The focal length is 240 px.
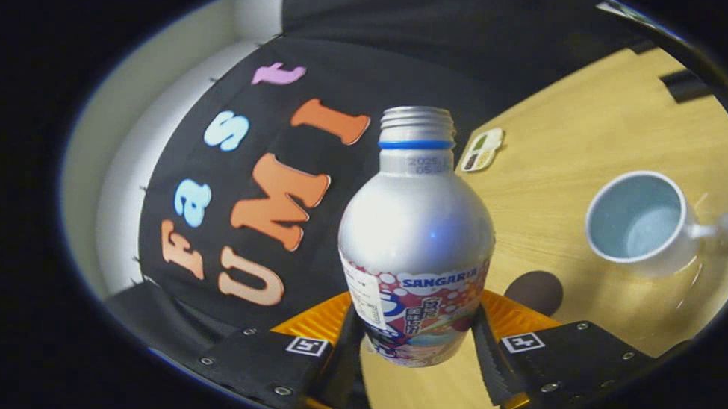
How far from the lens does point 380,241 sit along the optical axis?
0.077 meters

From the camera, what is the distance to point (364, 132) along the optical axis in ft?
2.395

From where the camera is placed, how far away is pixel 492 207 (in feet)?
1.158

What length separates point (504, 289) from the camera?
0.229 metres

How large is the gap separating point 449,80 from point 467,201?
81.9 centimetres

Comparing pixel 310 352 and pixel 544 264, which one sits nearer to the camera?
pixel 310 352

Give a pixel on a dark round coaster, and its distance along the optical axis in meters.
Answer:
[535, 292], 0.176 meters

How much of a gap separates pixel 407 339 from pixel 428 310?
1.08 inches

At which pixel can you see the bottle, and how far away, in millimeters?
[416, 239], 72 millimeters

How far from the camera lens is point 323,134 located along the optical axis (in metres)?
0.732

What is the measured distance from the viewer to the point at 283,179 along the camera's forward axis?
74.3 cm

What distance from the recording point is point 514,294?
0.679 ft

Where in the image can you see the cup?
[640,225]

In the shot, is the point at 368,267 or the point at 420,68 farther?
the point at 420,68

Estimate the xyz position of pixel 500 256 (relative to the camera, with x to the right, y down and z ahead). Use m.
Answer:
(0.172, 0.078, 0.271)

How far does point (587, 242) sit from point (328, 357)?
0.690 ft

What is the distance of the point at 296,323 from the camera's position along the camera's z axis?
9.7cm

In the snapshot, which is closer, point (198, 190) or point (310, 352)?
point (310, 352)

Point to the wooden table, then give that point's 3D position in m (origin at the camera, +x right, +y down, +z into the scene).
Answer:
(595, 135), at (0.232, -0.085, 0.155)

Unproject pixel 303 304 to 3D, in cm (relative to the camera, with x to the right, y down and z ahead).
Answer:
(-22.4, 39.5, 77.1)

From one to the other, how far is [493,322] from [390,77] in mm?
830
